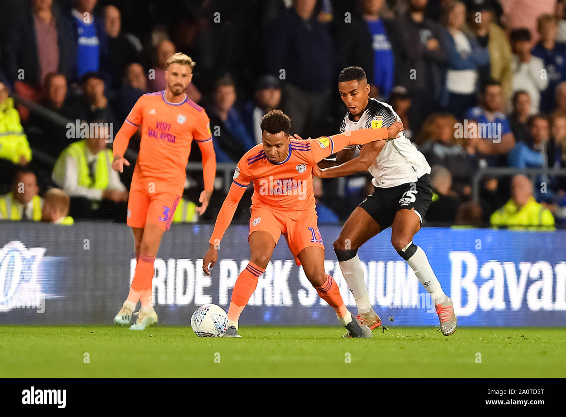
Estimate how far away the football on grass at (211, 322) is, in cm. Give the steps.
Edge pixels: (190, 320), (228, 320)
Physical size ≈ 29.9 cm
Size in the image = 228 − 190 = 38 px
Focal length ≈ 860 px
Distance = focal length × physical size ÷ size in the image = 860 × 29.9 ÷ 38 = 676.7 cm
